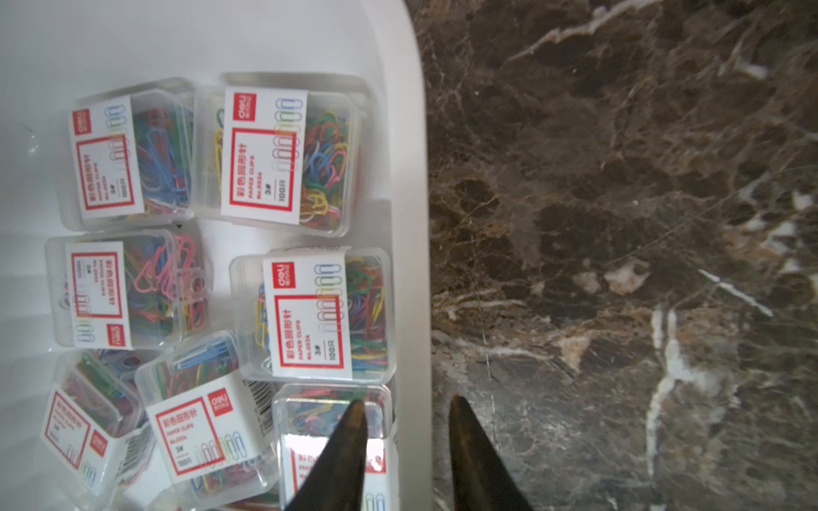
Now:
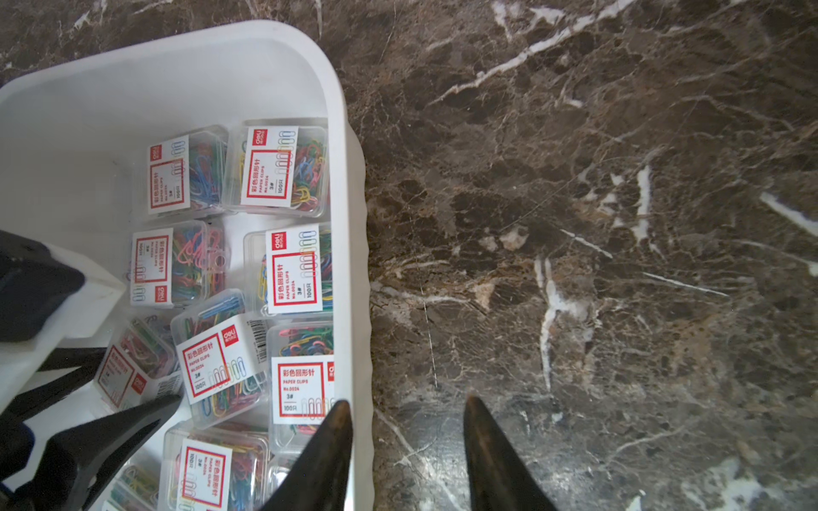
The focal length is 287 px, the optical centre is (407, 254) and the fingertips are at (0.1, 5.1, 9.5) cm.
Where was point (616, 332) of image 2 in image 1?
[758, 415]
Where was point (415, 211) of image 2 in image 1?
[479, 227]
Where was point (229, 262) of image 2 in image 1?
[211, 283]
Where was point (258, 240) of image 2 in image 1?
[253, 267]
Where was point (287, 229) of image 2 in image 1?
[295, 258]
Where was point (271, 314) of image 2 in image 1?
[277, 376]
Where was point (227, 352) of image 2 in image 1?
[218, 423]
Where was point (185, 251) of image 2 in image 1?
[146, 273]
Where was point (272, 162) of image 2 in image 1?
[266, 150]
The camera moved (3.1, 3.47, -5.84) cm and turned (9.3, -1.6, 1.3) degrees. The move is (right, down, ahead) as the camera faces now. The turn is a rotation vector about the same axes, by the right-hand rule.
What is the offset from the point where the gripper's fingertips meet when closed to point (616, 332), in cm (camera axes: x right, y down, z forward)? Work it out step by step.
Same point in image 1: (758, 415)
Lens distortion: small
Without the rotation = (758, 415) rotated by (-9.3, 1.6, -1.3) degrees = (827, 481)
Disparity in x = 827 - 616 = 211 px
Pixels from centre = 827 - 407 = 420 px
Depth = (focal length × move right - pixels from centre × move ahead) / disparity = (287 × 3.1 - 420 × (-5.84)) / 211 = (889.7 - (-2452.8)) / 211 = 3342.5 / 211 = 15.8 cm
Right of the camera ≈ 11.5 cm
Down from the camera ≈ 4.0 cm
From the fingertips = (right, down, depth) - fingertips = (11.5, 4.0, 15.8) - (0.1, 5.1, 9.5) = (11.4, -1.1, 6.3) cm
Would the fingertips close on that exact spot? no
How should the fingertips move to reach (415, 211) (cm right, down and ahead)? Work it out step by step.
Same point in image 1: (479, 227)
Lens distortion: small
Without the rotation = (479, 227) rotated by (-9.3, 1.6, -1.3) degrees = (487, 272)
Disparity in x = 487 - 415 = 72 px
Pixels from centre = 487 - 407 = 80 px
Depth = (focal length × move right - pixels from centre × move ahead) / disparity = (287 × 3.1 - 80 × (-5.84)) / 72 = (889.7 - (-467.2)) / 72 = 1356.9 / 72 = 18.8 cm
Right of the camera ≈ 0.5 cm
Down from the camera ≈ -2.6 cm
From the fingertips = (right, down, depth) - fingertips = (0.5, -2.6, 18.8) - (0.1, 5.1, 9.5) = (0.4, -7.7, 9.3) cm
Would the fingertips close on that exact spot? no
